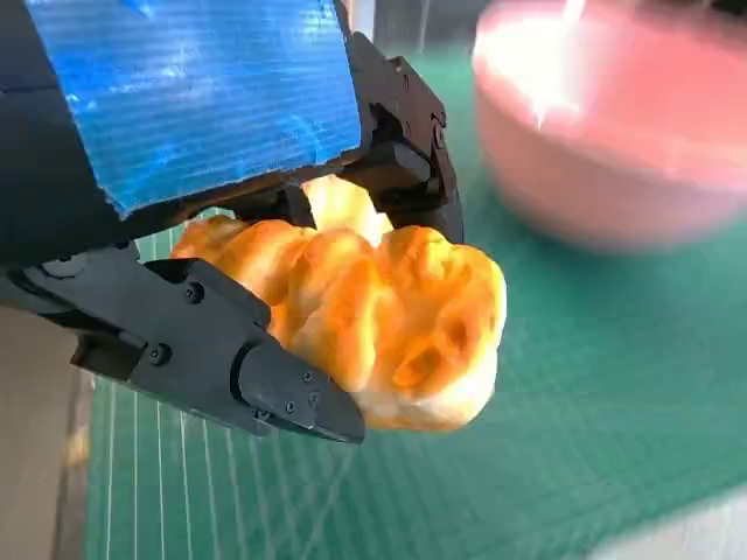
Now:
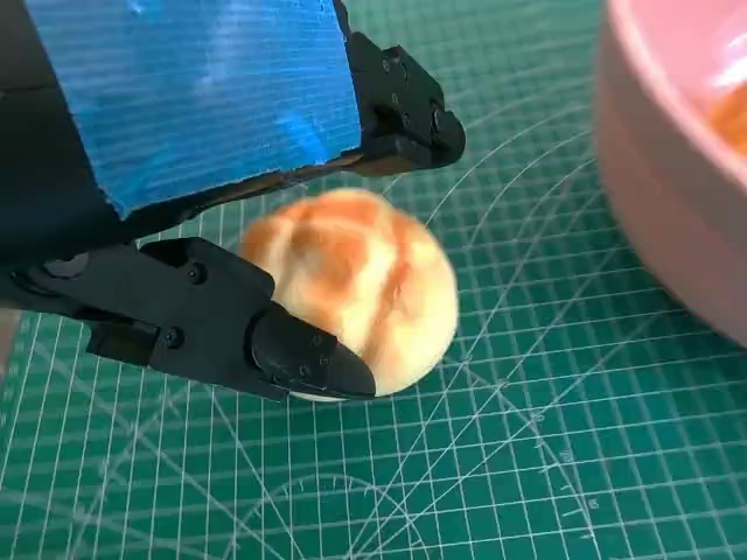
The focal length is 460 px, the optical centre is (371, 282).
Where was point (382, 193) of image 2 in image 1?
hidden
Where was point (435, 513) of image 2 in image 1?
hidden
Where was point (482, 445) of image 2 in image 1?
hidden
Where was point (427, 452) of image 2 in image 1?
hidden
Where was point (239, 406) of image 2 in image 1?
hidden
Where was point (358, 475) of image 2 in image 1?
hidden
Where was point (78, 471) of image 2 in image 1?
hidden
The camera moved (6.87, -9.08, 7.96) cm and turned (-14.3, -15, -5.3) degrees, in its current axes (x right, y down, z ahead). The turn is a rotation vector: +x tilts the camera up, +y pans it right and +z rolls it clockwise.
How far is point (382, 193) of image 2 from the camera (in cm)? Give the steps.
Match in image 1: hidden, so can't triangulate
Depth by eye ≈ 20.8 cm
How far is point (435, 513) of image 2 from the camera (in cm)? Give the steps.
Match in image 1: hidden, so can't triangulate
Depth by eye ≈ 15.0 cm
